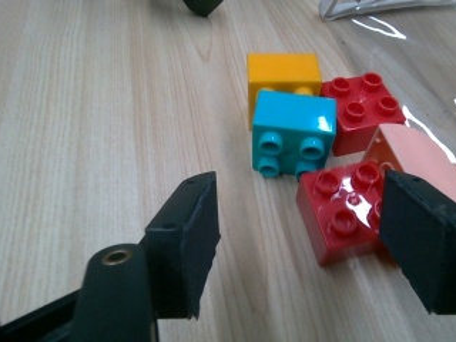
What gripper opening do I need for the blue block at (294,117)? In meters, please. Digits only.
0.031
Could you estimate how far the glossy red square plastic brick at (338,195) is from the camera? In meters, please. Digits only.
0.115
